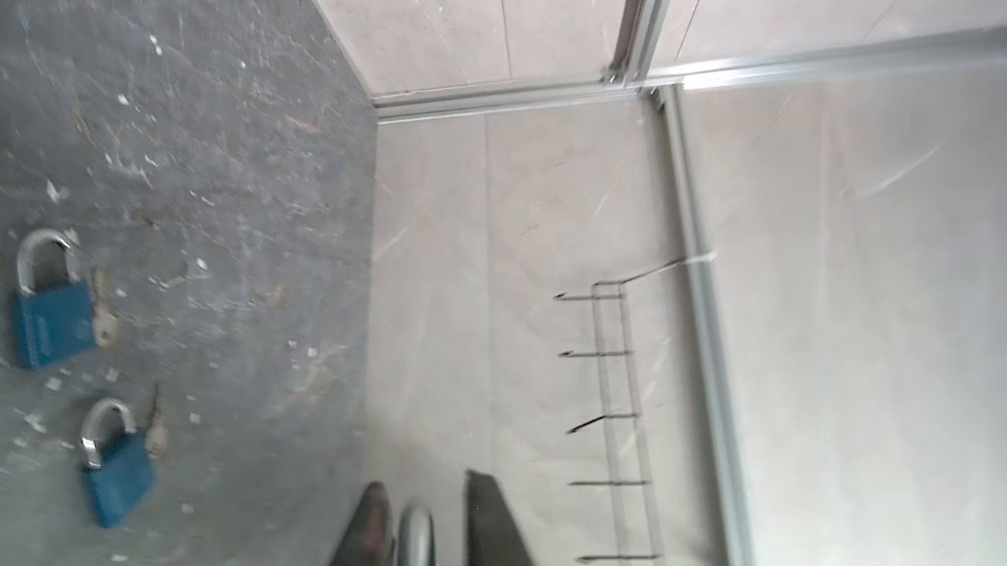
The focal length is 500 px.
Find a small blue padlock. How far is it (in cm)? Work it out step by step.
Position in the image: (117, 466)
Opposite edges: (99, 401), (128, 513)
Apparent size = √((128 − 99)² + (513 − 401)²) = 116 px
Actual size ≈ 6.3 cm
Distance = focal length × actual size ÷ apparent size = 500 × 6.3 ÷ 116 = 27.2 cm
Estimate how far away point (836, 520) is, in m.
0.60
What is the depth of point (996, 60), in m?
0.71
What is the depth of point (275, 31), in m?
0.52
